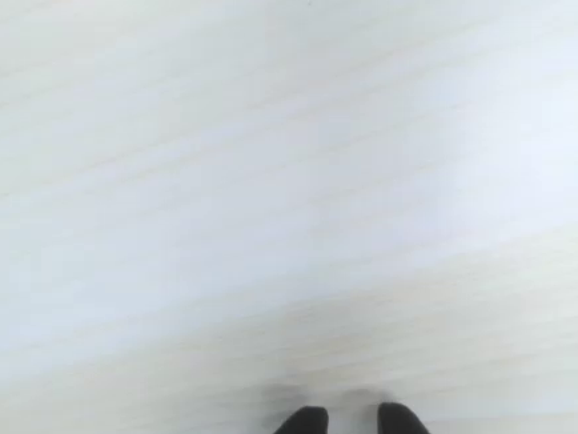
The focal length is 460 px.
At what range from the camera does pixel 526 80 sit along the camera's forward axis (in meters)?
0.122

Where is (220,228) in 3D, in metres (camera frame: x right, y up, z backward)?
(-0.019, -0.003, -0.130)

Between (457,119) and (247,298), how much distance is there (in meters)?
0.073

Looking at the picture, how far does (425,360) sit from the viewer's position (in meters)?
0.119

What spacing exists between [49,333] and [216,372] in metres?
0.052

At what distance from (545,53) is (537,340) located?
0.072 m

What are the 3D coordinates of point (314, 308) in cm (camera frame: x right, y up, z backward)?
(0.7, -2.5, -12.4)

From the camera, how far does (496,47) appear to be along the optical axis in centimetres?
12.4

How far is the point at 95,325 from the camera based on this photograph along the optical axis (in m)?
0.133

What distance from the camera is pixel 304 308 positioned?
124 mm

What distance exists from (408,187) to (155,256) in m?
0.073

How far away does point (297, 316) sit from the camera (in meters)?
0.124

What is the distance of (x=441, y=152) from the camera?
12.3cm

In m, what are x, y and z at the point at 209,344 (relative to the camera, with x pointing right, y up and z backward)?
(-0.022, -0.036, -0.127)

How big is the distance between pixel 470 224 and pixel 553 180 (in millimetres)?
22

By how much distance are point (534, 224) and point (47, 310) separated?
0.452 feet

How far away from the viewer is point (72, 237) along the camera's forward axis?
0.137 m

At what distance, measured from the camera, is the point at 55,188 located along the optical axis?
139mm
